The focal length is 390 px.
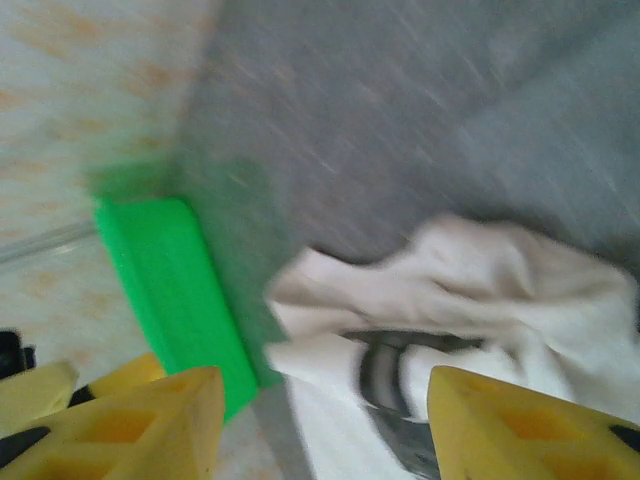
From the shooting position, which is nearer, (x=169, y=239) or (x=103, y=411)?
(x=103, y=411)

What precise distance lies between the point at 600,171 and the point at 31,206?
0.616 m

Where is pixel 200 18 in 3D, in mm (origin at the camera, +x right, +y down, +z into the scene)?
(-93, -165, 292)

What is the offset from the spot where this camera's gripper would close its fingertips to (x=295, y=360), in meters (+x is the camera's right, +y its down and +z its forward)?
(-0.019, 0.046, 0.163)

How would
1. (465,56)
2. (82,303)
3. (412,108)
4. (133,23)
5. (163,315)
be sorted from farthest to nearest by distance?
1. (82,303)
2. (163,315)
3. (133,23)
4. (412,108)
5. (465,56)

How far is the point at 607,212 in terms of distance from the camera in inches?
4.91

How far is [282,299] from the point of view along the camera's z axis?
0.298 metres

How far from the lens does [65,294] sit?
663 mm

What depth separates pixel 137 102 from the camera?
15.05 inches

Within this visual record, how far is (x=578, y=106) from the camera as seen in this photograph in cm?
12.1

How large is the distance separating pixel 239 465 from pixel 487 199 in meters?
0.751

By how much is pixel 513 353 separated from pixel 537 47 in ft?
0.348

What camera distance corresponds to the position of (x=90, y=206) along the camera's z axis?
23.77 inches

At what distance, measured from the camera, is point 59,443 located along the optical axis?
0.196 feet

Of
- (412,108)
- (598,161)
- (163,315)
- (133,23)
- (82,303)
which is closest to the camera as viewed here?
(598,161)

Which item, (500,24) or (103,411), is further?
(500,24)

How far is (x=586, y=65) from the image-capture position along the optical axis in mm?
115

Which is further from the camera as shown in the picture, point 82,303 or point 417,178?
point 82,303

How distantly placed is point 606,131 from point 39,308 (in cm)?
77.9

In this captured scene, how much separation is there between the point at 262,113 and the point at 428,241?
0.167 m

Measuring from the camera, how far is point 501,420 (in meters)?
0.068

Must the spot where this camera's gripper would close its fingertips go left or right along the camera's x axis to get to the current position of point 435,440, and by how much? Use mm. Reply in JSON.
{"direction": "right", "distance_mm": 25}

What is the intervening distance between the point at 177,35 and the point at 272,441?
0.592m

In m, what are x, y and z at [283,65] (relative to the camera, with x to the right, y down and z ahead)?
(-0.025, -0.104, 0.236)

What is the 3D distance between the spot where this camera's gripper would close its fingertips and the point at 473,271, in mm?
84

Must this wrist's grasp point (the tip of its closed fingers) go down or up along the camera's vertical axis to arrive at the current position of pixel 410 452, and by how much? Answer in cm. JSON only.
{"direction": "down", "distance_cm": 7.1}

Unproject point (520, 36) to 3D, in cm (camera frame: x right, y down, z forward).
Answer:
(6.4, -6.6, 12.7)
